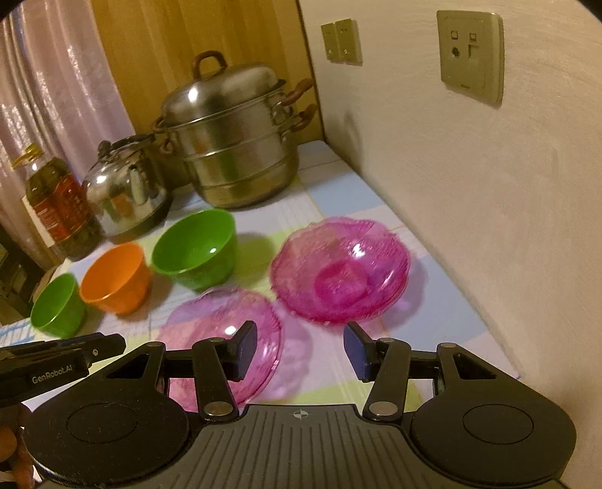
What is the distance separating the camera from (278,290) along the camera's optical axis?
36.5 cm

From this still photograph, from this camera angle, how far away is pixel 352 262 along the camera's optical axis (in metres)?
0.417

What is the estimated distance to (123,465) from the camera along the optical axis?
0.034 metres

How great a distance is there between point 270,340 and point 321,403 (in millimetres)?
98

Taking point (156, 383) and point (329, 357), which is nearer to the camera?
point (156, 383)

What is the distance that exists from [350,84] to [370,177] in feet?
0.670

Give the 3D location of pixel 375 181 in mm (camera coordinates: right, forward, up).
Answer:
(159, 548, 161)

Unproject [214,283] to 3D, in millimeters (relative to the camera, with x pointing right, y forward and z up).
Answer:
(-131, 429, -37)

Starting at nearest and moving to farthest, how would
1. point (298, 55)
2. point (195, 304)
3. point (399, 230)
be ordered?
point (195, 304) → point (399, 230) → point (298, 55)

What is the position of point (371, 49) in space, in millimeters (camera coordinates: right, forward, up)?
(117, 344, 332)

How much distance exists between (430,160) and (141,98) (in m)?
0.710

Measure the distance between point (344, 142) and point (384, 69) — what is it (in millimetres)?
310

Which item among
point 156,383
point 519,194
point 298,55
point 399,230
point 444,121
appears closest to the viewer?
point 156,383

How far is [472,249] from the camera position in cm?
30.3

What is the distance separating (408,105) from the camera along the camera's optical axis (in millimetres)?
332

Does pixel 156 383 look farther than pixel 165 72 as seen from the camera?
No

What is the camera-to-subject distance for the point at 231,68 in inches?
18.24

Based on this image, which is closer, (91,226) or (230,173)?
(230,173)

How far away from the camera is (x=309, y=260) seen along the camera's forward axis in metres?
0.425

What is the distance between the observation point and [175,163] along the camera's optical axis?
2.382 feet

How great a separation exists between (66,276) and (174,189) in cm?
42.2

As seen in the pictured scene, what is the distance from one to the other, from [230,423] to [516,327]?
0.328m

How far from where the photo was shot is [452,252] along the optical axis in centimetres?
35.2
